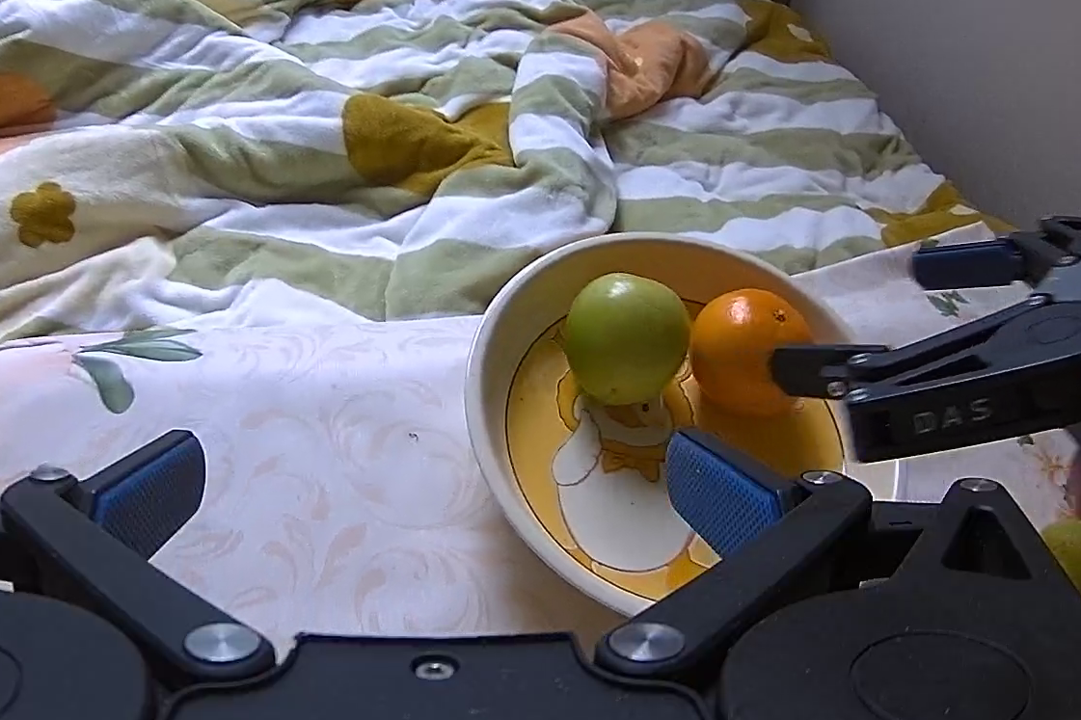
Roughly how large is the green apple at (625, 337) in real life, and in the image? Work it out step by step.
Real size ≈ 5.3 cm
Opposite edges: (604, 403), (645, 279)
Size in the image = √((645 − 604)² + (403 − 279)²) = 131 px
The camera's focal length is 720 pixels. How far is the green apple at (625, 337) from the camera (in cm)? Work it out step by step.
Depth = focal length × real size ÷ size in the image = 720 × 5.3 ÷ 131 = 29.1 cm
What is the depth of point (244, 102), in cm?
70.4
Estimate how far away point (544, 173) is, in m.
0.597
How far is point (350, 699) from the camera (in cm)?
5.4
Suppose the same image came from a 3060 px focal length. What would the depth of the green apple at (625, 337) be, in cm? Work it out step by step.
Depth = focal length × real size ÷ size in the image = 3060 × 5.3 ÷ 131 = 123.8 cm
